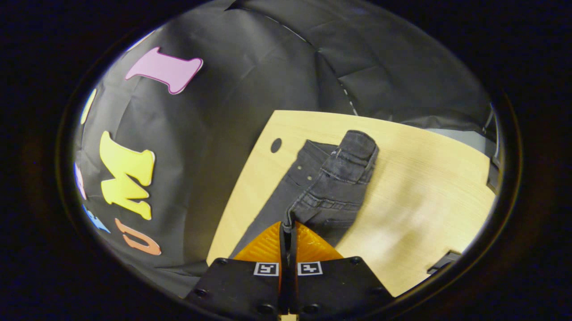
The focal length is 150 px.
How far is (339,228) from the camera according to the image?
17.5 cm

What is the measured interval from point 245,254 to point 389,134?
0.28 metres

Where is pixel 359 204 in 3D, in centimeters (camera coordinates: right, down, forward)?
(10.4, 6.7, 18.1)

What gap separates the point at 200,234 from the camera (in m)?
0.55

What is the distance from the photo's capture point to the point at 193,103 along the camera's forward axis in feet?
1.20

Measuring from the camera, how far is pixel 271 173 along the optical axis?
0.42m

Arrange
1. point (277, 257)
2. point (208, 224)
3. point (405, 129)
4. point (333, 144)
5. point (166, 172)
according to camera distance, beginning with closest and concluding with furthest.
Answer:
point (277, 257), point (405, 129), point (333, 144), point (166, 172), point (208, 224)

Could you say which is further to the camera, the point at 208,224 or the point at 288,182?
the point at 208,224

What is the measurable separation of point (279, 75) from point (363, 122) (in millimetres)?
431

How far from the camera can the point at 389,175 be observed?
0.19 meters

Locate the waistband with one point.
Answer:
[357, 146]

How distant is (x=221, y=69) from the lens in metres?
0.36

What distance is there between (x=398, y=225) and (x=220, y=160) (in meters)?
0.57

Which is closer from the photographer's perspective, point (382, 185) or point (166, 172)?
point (382, 185)

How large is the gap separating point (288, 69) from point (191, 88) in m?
0.39

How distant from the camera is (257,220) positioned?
1.240ft

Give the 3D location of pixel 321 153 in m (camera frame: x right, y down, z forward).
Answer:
(0.076, -0.027, 0.307)

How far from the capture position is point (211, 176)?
512 millimetres
